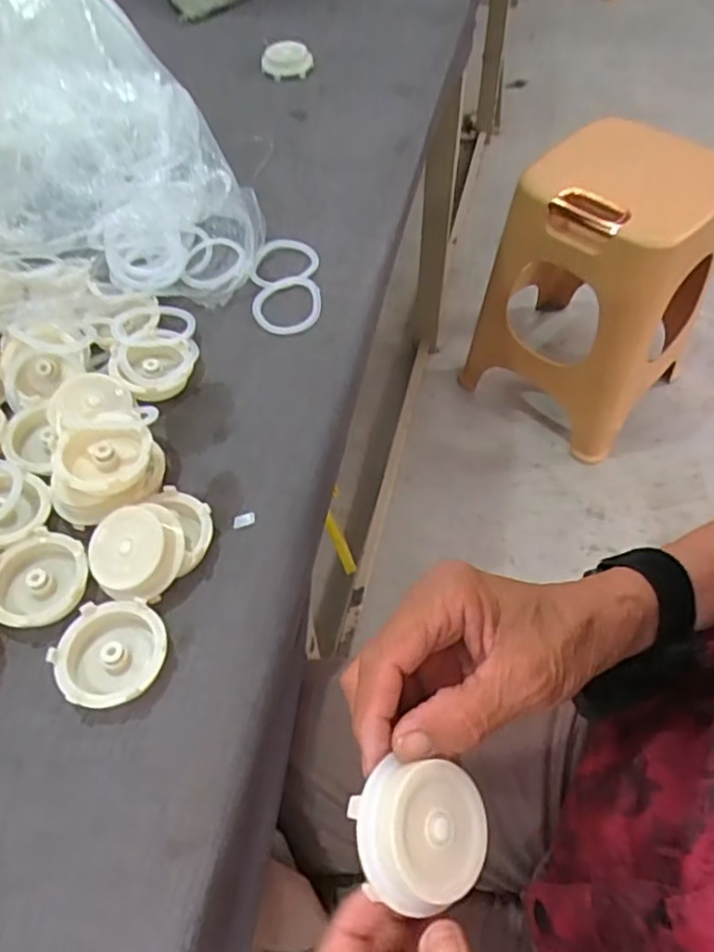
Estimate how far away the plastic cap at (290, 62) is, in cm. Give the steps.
Opposite edges: (260, 60), (313, 60)
Actual size ≈ 6.2 cm
Size in the image = 313 - 260 = 53 px
Focal length ≈ 660 px
Depth = focal length * actual size / size in the image = 660 * 6.2 / 53 = 77.2 cm
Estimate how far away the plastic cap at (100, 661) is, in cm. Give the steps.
Opposite edges: (46, 655), (167, 654)
Actual size ≈ 6.6 cm
Size in the image = sqrt((167 - 46)^2 + (655 - 654)^2) = 121 px
Depth = focal length * actual size / size in the image = 660 * 6.6 / 121 = 36.0 cm
